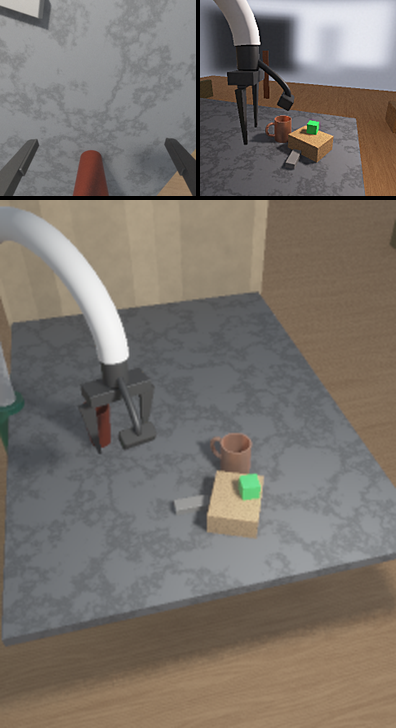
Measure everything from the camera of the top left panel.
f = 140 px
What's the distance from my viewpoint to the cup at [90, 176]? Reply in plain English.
The camera's distance to the cup at [90, 176] comes out to 9.9 inches.
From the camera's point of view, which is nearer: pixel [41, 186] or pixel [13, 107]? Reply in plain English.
Looking at pixel [41, 186] and pixel [13, 107], what sits nearer the lens is pixel [13, 107].
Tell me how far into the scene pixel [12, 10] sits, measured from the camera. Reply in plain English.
Pixel [12, 10] appears at a camera distance of 7.3 inches.
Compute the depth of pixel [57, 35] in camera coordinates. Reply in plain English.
The distance from the camera to pixel [57, 35] is 7.9 inches.
